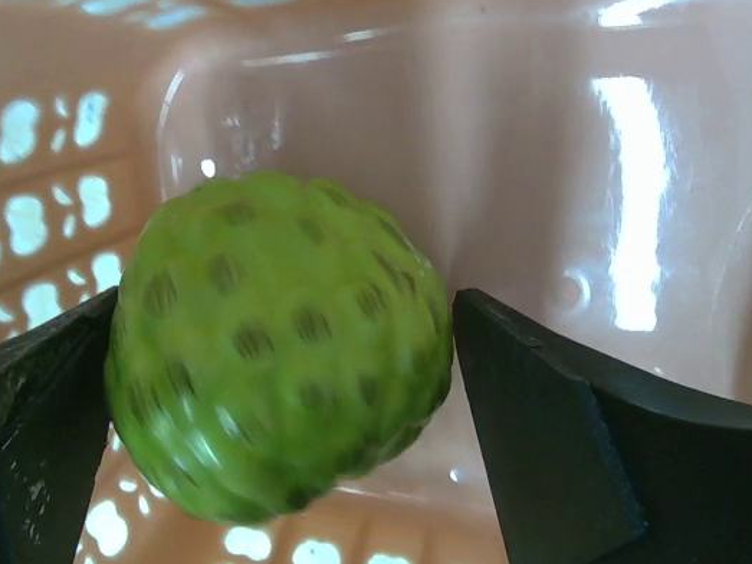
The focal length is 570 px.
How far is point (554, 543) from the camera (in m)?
0.092
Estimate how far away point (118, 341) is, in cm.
11.3
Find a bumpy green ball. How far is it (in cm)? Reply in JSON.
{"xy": [282, 351], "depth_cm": 10.3}
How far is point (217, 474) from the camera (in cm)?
10.1
